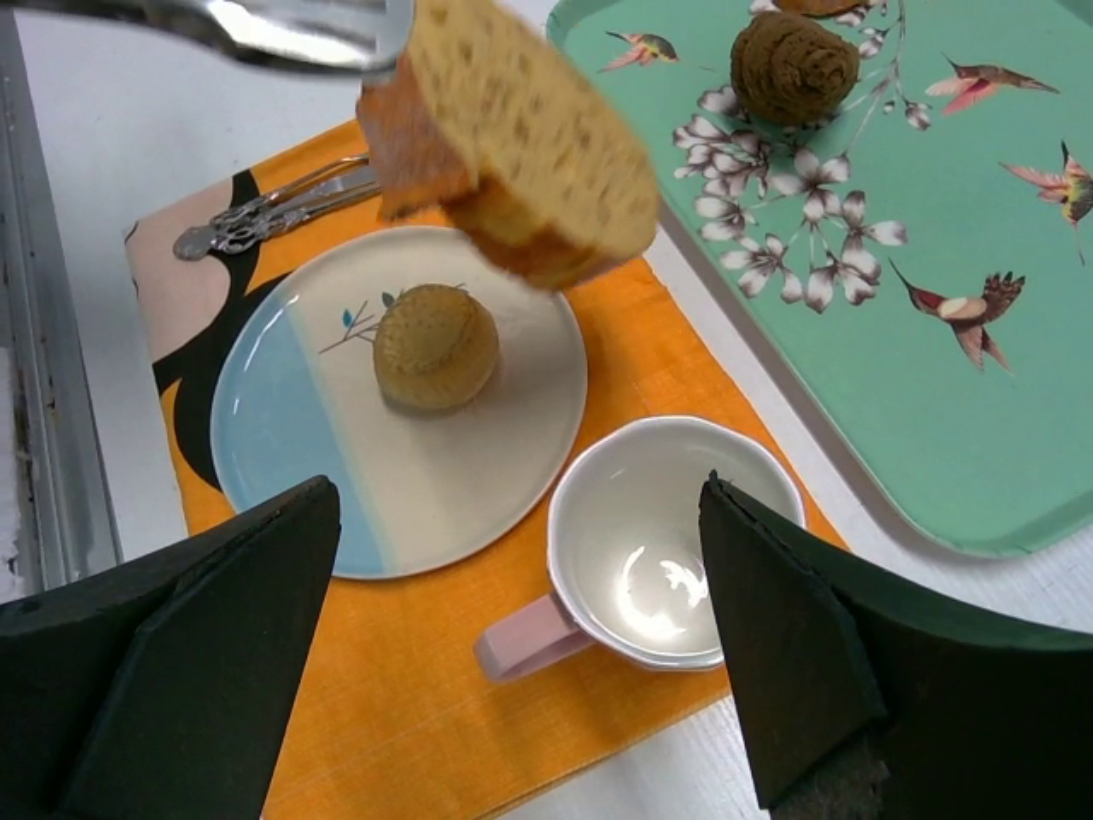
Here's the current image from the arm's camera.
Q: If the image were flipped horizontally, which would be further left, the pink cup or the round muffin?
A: The pink cup
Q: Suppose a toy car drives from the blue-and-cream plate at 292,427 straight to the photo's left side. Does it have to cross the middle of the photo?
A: No
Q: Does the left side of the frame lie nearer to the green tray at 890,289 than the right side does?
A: No
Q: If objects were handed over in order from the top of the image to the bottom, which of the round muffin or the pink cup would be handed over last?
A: The pink cup
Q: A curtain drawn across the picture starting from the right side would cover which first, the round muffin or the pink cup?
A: The pink cup
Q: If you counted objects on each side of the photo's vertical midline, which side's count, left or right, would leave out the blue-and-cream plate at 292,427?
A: Right
